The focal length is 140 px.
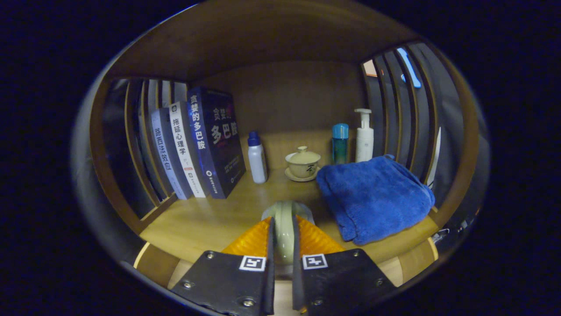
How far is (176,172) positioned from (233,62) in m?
0.353

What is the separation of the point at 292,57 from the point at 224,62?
185 millimetres

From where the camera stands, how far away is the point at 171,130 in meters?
0.237

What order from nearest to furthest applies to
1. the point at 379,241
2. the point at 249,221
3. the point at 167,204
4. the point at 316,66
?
the point at 379,241 < the point at 249,221 < the point at 167,204 < the point at 316,66

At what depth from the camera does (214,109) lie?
0.846 feet

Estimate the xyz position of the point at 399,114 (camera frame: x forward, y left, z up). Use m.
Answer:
(0.209, -0.243, 0.119)

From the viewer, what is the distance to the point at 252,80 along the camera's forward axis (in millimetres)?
324

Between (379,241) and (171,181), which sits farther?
(171,181)

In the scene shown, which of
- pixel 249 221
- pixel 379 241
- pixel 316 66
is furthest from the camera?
pixel 316 66

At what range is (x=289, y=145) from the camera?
392 millimetres

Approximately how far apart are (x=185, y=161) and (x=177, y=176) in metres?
0.049

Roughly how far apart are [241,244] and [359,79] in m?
0.478

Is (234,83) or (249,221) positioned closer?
(249,221)

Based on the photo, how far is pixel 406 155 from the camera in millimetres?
217

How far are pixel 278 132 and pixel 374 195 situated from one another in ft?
0.971

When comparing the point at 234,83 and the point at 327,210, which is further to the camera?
the point at 234,83

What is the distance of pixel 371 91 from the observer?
0.285m

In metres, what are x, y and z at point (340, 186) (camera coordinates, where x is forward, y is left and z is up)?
(0.195, -0.082, -0.037)

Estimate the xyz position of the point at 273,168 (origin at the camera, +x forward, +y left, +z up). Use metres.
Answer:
(0.414, 0.028, -0.015)

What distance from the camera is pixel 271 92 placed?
13.28 inches

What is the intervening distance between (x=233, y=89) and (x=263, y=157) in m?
0.240

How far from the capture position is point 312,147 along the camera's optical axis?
39.1cm

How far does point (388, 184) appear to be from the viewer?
17.9cm
